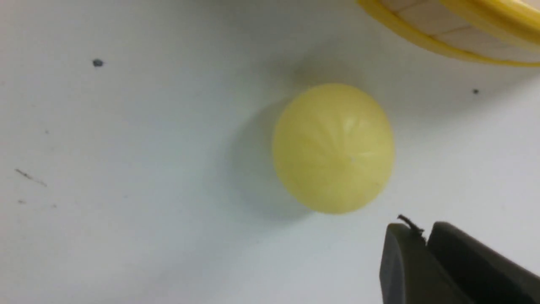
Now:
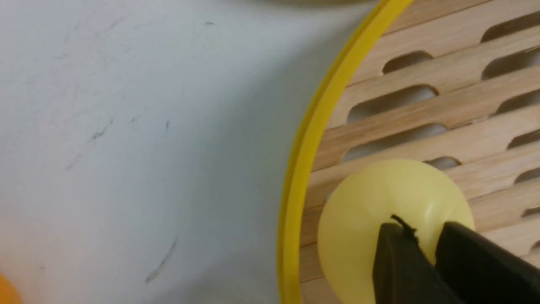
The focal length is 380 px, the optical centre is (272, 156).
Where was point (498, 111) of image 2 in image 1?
out of view
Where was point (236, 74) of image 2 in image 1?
out of view
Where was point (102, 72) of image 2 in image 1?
out of view
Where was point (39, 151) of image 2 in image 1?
out of view
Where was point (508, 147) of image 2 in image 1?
out of view
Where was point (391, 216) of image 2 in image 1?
moved
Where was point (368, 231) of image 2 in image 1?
moved
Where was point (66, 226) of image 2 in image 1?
out of view
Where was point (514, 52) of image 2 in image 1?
out of view
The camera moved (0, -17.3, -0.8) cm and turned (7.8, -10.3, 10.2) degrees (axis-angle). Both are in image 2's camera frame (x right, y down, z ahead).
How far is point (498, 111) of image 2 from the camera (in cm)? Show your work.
In image 1: out of view, so can't triangulate
Estimated depth: about 14.5 cm
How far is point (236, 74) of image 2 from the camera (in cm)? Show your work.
In image 1: out of view, so can't triangulate
Estimated depth: about 17.7 cm
